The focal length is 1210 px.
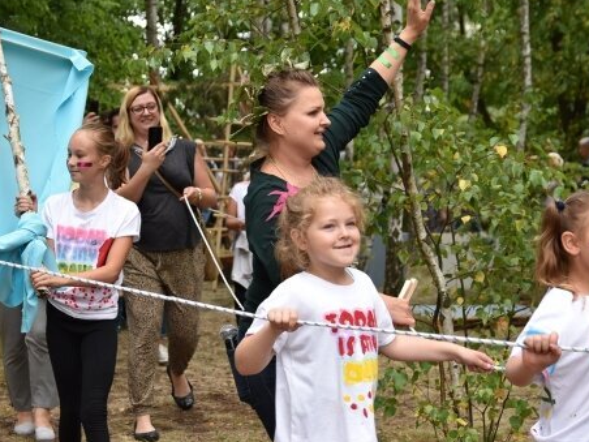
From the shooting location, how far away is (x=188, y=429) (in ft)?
26.0

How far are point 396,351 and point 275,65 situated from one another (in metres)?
2.43

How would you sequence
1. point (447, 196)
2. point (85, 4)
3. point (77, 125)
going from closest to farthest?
point (447, 196) → point (77, 125) → point (85, 4)

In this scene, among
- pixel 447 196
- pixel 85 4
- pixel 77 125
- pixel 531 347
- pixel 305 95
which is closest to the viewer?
pixel 531 347

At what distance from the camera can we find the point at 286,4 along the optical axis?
273 inches

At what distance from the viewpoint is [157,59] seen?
7.43 m

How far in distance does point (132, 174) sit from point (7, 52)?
49.4 inches

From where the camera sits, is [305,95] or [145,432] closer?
[305,95]

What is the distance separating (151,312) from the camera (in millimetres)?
7620

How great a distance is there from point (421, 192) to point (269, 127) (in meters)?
1.84

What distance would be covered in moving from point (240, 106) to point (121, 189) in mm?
1454

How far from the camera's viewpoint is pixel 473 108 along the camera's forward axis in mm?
16900

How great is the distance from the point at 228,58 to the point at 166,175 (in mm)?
1498

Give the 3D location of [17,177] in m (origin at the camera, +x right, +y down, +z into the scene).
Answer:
(-1.36, -0.21, 5.89)

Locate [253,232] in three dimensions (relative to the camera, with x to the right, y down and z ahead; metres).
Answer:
(-0.14, 0.04, 4.23)

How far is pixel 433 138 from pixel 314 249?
6.96 ft

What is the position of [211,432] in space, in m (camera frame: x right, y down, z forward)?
(-0.54, 1.37, 7.86)

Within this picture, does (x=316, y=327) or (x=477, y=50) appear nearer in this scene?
(x=316, y=327)

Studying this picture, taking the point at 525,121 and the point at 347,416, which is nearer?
the point at 347,416

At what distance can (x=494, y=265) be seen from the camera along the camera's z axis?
5.98 m

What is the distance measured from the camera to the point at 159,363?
33.7 ft

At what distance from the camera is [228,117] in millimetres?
6272

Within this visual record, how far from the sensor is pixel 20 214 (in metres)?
5.66
